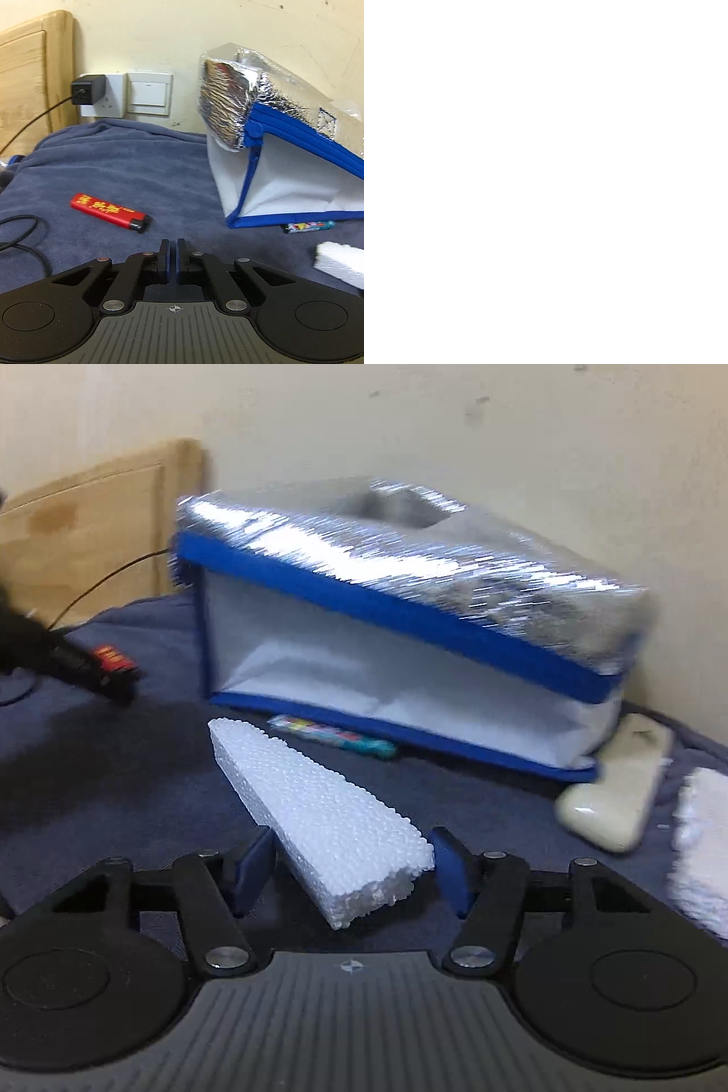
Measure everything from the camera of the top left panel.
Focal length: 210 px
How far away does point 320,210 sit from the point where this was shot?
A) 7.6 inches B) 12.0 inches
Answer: A
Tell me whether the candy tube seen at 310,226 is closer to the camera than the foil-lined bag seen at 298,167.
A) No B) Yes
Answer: A
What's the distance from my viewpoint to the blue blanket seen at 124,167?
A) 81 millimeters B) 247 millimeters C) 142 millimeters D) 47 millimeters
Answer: B
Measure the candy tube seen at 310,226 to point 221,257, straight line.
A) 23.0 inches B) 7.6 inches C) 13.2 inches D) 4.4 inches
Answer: D
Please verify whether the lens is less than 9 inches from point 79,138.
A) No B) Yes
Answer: A
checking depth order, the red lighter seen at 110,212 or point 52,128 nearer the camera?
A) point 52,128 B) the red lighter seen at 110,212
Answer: B
